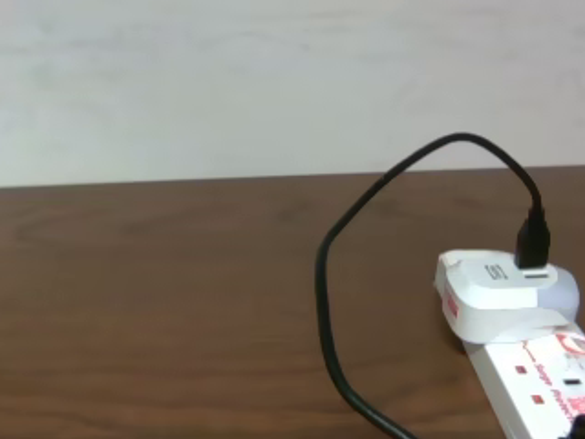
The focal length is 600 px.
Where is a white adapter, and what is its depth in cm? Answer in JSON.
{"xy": [509, 304], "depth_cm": 31.4}
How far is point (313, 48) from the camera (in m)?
0.541
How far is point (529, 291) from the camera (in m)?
0.315
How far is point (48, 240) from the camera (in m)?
0.518
